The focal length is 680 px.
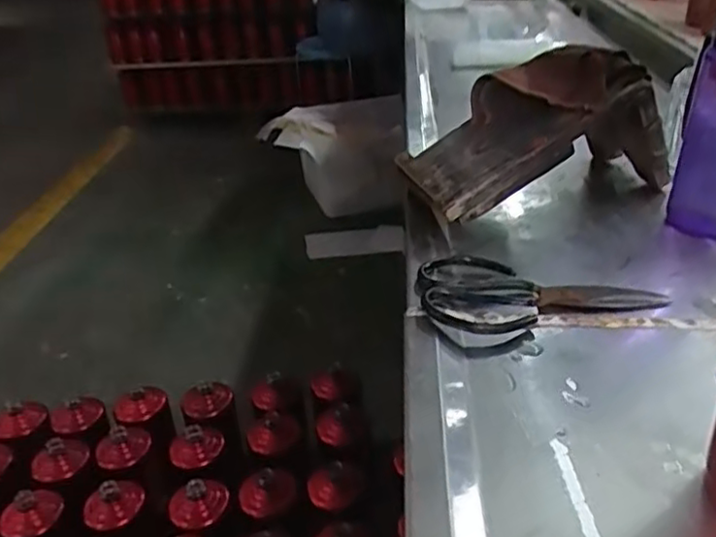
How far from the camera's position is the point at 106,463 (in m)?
0.981

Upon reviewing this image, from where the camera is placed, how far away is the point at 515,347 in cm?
52.3

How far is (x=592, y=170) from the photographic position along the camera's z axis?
83.0cm

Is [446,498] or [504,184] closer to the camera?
[446,498]

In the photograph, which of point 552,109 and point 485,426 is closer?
point 485,426

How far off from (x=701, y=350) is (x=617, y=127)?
297mm

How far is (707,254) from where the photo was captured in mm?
655

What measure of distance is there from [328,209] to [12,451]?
161.6 cm

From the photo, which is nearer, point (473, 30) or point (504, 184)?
point (504, 184)

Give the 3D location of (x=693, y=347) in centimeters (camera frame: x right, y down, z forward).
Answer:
(25.4, 6.0, 51.6)

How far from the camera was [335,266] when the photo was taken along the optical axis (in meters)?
2.107

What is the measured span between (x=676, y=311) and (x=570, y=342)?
11.0 cm

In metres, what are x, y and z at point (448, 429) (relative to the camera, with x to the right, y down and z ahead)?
(0.057, 0.102, 0.431)

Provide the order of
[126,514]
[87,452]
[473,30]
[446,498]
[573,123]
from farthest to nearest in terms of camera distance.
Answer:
[473,30]
[87,452]
[126,514]
[573,123]
[446,498]

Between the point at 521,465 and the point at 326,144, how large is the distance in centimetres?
198.8

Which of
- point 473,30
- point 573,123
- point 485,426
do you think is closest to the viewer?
point 485,426

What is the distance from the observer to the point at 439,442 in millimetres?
411

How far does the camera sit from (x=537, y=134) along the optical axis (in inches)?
26.74

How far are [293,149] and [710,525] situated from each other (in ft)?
6.867

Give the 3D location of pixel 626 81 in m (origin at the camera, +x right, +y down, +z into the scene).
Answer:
(0.277, -0.193, 0.704)

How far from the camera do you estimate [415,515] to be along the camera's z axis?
1.207 feet

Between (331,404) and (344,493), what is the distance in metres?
0.171

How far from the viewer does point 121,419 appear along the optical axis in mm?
1062
